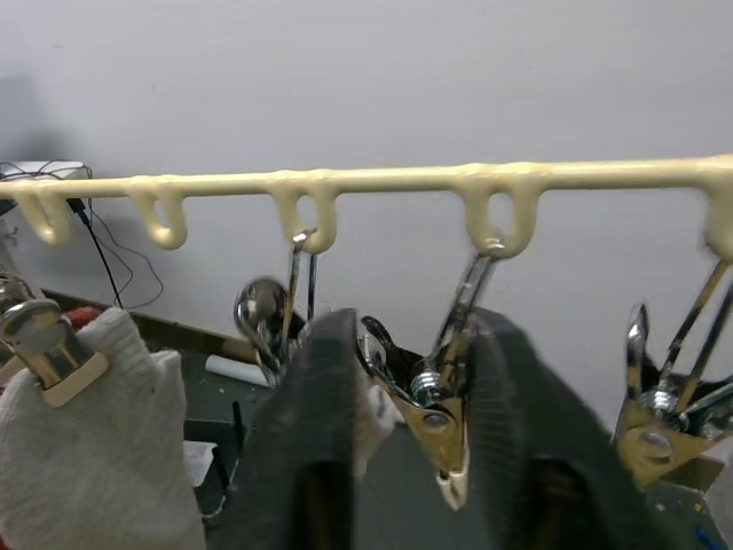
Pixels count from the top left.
The camera's distance to the metal clip at (441,425) comes out to 9.7 centimetres.
When the point at (535,41) and the point at (321,203) are compared by camera distance, the farther is the point at (535,41).
The point at (320,347) sits 7.9 centimetres from the camera.
The straight-line distance between the point at (344,372) and the point at (93,411) is 14.0 centimetres.
